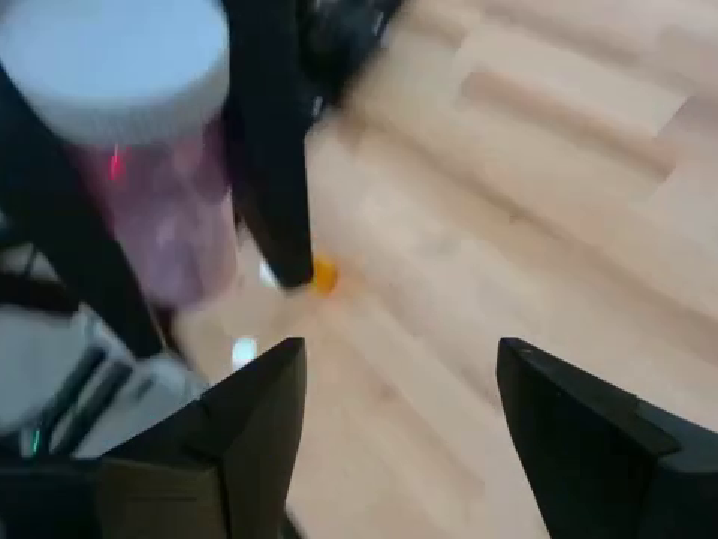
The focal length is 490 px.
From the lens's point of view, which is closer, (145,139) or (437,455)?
(145,139)

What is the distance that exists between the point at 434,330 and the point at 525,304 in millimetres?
78

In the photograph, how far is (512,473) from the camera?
0.349 meters

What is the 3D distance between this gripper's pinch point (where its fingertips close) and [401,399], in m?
0.313

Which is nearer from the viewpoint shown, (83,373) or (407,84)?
(407,84)

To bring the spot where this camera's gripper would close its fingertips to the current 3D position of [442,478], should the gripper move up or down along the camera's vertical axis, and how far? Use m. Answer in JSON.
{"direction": "down", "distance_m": 0.143}

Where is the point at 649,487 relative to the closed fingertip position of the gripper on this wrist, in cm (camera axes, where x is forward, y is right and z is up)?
(-5.1, 2.5, -0.7)

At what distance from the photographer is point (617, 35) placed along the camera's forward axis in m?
0.396

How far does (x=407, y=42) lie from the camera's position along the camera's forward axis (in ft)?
1.668

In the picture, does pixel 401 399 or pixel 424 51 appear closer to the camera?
pixel 401 399

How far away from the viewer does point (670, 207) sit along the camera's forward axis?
0.342 m

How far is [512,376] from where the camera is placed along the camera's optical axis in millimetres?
97

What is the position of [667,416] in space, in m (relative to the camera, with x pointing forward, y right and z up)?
(0.068, 0.044, -0.021)

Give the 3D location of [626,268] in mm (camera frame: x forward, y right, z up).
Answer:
(347, 193, 0)

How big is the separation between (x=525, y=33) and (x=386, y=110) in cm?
14.6

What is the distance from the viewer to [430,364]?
0.404 metres

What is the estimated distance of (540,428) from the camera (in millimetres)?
85

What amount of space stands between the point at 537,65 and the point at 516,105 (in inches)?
1.58

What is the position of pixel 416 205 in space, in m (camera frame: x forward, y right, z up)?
(0.450, 0.053, 0.059)

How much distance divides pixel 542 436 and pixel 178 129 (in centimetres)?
7.6

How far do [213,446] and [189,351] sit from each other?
529mm

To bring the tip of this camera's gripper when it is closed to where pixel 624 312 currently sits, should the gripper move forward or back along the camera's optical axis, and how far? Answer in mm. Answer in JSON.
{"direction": "forward", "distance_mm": 231}

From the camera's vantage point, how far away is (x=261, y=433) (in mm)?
72

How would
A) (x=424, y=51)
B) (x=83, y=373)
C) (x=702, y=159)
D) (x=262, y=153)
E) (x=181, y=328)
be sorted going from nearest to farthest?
(x=262, y=153), (x=702, y=159), (x=424, y=51), (x=181, y=328), (x=83, y=373)

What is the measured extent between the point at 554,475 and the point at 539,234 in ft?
1.082

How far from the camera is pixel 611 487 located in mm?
66

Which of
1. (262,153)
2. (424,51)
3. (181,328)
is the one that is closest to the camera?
(262,153)
